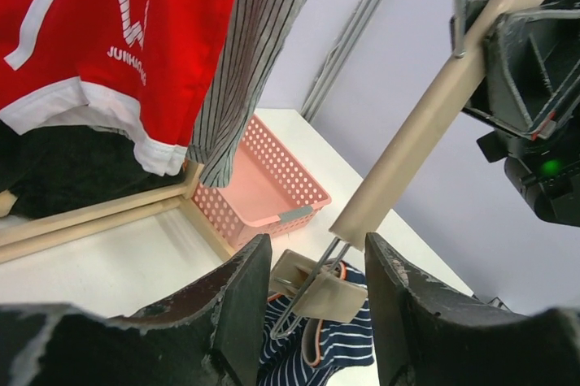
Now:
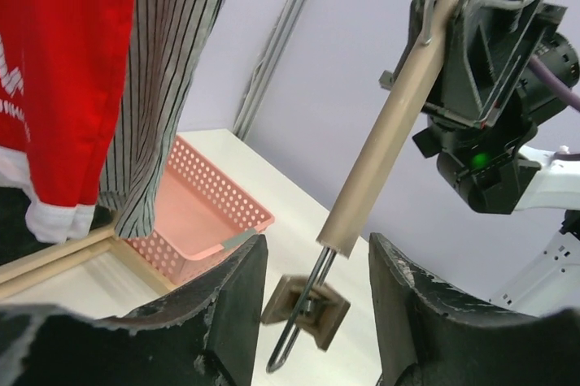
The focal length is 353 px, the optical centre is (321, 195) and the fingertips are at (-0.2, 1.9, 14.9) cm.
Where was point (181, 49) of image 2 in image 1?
[278, 16]
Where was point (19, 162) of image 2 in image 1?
[129, 106]
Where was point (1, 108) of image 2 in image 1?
[120, 57]
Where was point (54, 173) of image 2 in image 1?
[161, 113]
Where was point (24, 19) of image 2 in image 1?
out of view
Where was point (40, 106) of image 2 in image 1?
[156, 53]
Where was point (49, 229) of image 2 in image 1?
[153, 161]
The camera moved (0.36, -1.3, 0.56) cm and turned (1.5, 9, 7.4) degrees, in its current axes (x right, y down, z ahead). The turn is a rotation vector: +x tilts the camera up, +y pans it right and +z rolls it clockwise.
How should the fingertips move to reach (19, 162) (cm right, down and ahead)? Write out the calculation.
Same point in image 1: (129, 106)
Lens distortion: small
With the camera's turn undone = (129, 106) rotated by (-1.5, -9, -7.4) degrees = (40, 138)
Parallax in y = 138 − 162 = -24 px
Pixels from centre = 138 − 195 = -57 px
Depth = (focal length × move down − pixels from centre × move ahead) / parallax = (353 × (-1.3) − (-57) × 0.56) / (-24) = (-458.9 − (-31.92)) / (-24) = -426.98 / (-24) = 17.8 cm
Right of the camera ≈ -15.5 cm
Down from the camera ≈ -1.7 cm
Offset = (right, down, depth) − fingertips = (-15.5, -1.7, 17.8) − (-0.2, 1.9, 14.9) = (-15.3, -3.6, 2.9) cm
Is that point where the fingertips would close? no
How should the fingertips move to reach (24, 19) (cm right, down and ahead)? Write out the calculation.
Same point in image 1: out of view, so can't triangulate
Depth ≈ 14.1 cm
Right of the camera ≈ -12.0 cm
Down from the camera ≈ -7.1 cm
Offset = (right, down, depth) − fingertips = (-12.0, -7.1, 14.1) − (-0.2, 1.9, 14.9) = (-11.8, -9.0, -0.8) cm
Is that point where the fingertips would close? no
